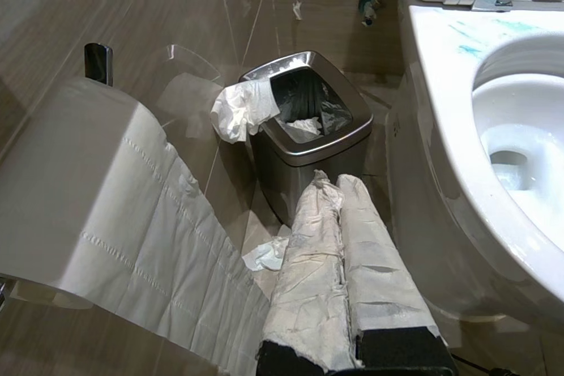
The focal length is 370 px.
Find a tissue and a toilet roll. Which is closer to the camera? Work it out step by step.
Tissue: at (246, 106), depth ≈ 60.7 cm
Toilet roll: at (90, 224), depth ≈ 16.1 cm
Comparison: 16.1 < 60.7
Closer to the camera: toilet roll
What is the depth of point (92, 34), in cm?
28.2
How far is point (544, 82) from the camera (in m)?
0.563
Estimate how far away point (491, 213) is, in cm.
37.6
